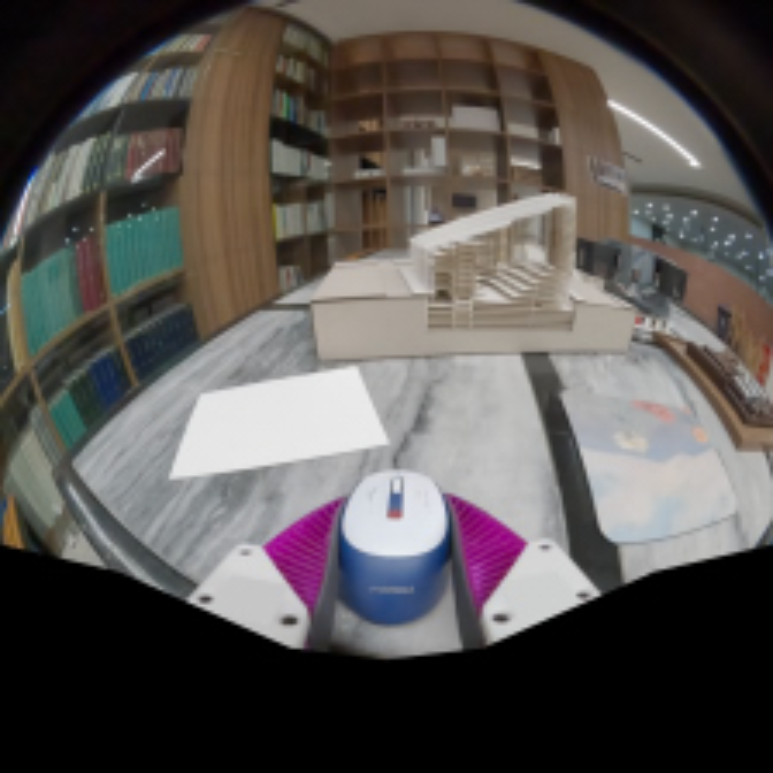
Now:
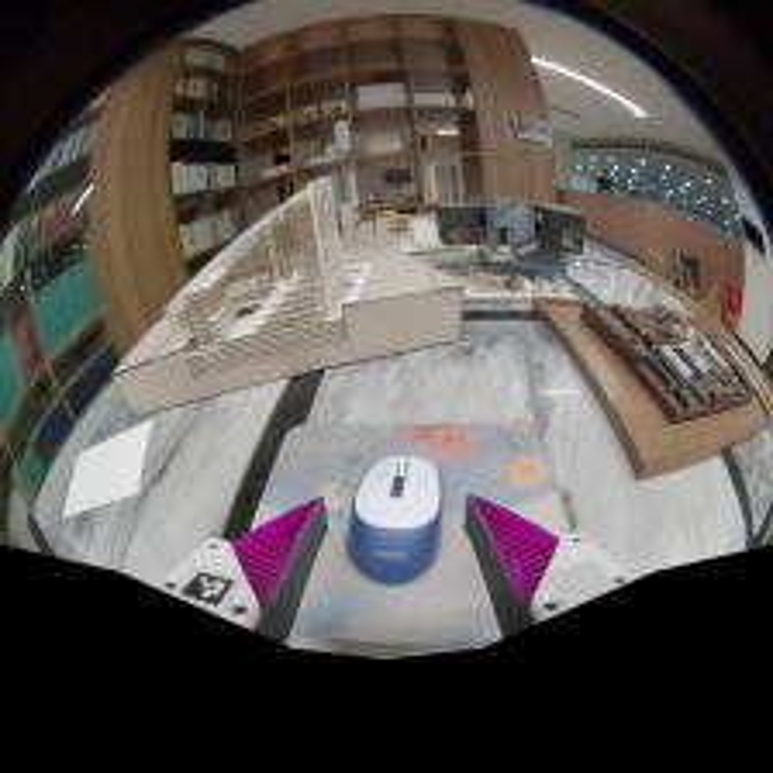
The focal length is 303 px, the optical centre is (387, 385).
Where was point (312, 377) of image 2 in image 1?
[540, 357]
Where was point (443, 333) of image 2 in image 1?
[621, 343]
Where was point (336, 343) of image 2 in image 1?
[561, 331]
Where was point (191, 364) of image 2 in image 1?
[432, 315]
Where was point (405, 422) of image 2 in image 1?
[633, 399]
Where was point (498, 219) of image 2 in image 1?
[632, 262]
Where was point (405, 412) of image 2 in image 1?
[628, 392]
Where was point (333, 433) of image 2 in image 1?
[594, 399]
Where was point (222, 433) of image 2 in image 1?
[486, 389]
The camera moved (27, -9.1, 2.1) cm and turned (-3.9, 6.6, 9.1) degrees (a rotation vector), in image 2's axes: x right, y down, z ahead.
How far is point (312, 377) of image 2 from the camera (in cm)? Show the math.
In image 1: (540, 357)
Lens distortion: too large to triangulate
Depth by eye ≈ 40.3 cm
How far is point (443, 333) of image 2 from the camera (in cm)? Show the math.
In image 1: (621, 343)
Lens distortion: too large to triangulate
Depth by eye ≈ 43.1 cm
